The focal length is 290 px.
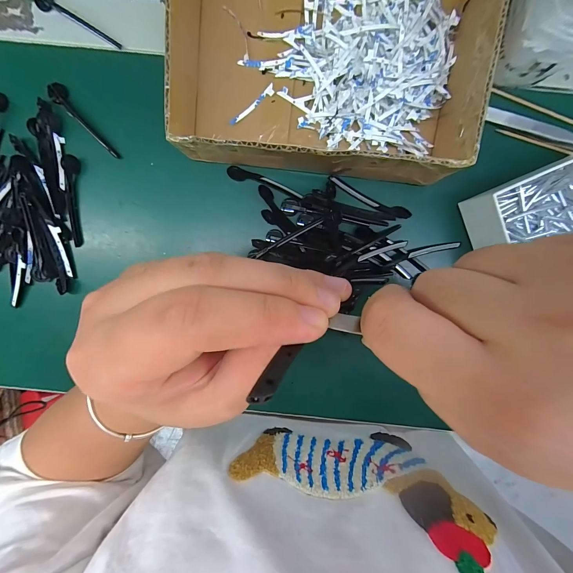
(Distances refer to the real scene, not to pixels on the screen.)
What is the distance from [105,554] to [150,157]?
27.3cm

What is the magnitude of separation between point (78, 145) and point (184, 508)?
0.28 m

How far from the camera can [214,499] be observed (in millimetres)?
175

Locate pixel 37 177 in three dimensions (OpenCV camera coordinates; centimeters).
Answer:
(-20.8, -9.1, 24.2)

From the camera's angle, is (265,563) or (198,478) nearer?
(265,563)

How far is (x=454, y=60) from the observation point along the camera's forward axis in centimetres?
21.5

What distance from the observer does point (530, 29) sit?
0.591 ft

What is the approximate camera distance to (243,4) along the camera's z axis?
21.7 centimetres

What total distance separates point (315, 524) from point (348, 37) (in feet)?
1.08

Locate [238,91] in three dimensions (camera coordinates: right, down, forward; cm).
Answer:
(-3.8, -15.4, 22.9)

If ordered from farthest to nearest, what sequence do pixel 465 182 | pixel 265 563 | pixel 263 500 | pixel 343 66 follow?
pixel 465 182 → pixel 343 66 → pixel 263 500 → pixel 265 563

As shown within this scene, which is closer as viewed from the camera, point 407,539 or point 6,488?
point 407,539

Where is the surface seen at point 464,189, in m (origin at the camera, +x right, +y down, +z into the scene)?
(0.147, -0.080, 0.240)

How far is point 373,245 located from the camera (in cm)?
24.3

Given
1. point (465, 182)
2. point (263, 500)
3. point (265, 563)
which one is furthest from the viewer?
point (465, 182)

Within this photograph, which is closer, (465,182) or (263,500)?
(263,500)

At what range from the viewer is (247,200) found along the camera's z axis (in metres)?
0.25

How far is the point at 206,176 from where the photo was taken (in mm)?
246

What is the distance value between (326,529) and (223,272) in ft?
0.58

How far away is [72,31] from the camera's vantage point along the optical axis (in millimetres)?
232

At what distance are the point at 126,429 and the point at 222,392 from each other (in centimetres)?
10.5

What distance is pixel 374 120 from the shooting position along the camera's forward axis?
222 millimetres

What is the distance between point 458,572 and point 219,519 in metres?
0.13
